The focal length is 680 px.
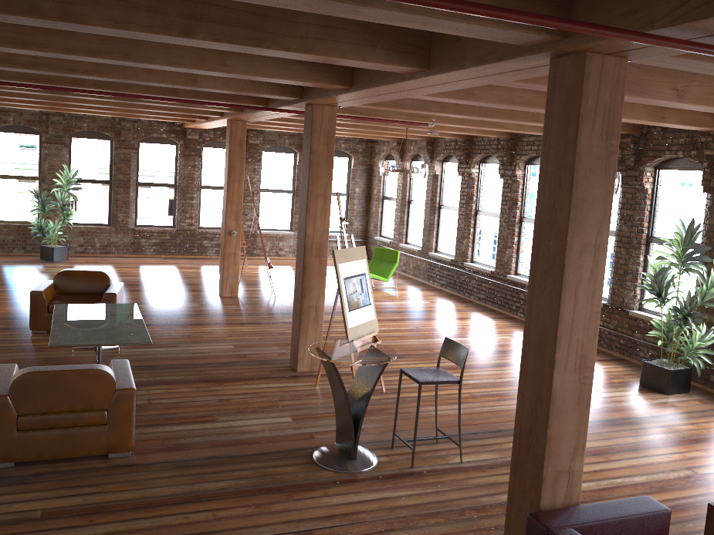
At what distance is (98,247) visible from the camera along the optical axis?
616 inches

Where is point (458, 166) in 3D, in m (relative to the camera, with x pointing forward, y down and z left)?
(13.79, -2.04, -2.04)

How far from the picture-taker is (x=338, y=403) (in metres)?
5.69

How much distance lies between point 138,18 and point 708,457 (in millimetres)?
6002

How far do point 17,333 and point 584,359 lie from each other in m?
7.49

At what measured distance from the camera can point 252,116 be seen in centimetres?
1023

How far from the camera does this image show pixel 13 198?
14945mm

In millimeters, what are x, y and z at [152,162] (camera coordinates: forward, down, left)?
(15949, -2480, 4815)

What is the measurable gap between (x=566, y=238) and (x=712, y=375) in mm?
5900

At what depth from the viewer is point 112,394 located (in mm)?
5327

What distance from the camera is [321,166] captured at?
7.69m

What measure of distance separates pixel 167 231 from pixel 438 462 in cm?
1186

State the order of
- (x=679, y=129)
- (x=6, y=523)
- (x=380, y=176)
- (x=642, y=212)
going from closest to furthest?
(x=6, y=523) < (x=679, y=129) < (x=642, y=212) < (x=380, y=176)

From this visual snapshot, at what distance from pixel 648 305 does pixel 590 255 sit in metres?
6.44

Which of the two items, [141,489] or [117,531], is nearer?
[117,531]

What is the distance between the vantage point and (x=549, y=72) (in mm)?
3785

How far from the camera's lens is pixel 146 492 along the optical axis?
492 cm

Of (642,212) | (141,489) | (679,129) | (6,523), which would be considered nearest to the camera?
(6,523)

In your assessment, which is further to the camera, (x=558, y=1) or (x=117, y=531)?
(x=117, y=531)

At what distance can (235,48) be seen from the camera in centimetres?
440

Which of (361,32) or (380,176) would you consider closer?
(361,32)

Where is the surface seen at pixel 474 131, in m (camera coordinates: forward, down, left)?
(11.71, -2.34, -2.02)

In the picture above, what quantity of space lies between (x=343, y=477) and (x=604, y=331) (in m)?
6.03
